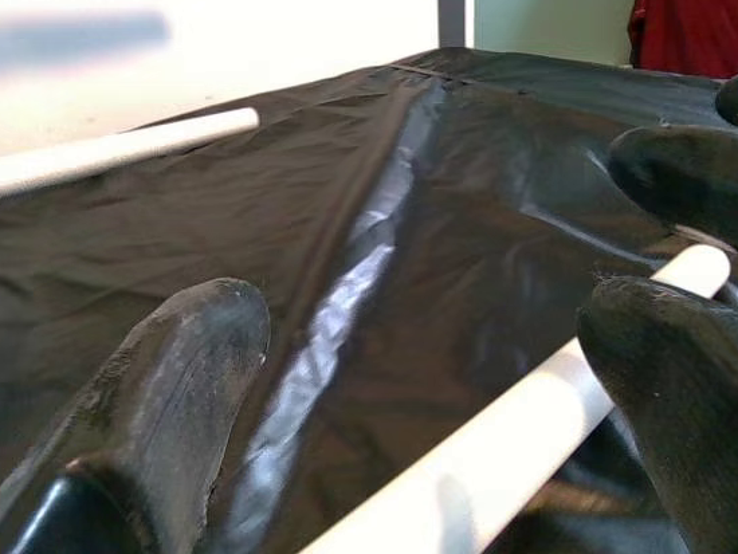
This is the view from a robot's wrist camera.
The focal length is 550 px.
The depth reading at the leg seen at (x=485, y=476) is 6 inches.
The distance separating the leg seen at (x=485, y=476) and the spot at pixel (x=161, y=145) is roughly 18 inches.
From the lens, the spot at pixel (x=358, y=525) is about 6 inches away.
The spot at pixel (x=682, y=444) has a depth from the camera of 3 inches.
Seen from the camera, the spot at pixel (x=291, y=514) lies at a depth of 8 inches.
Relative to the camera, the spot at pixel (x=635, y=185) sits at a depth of 5 inches.
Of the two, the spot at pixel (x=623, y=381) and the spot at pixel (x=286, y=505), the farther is the spot at pixel (x=286, y=505).
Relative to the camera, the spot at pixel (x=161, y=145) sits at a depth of 20 inches.
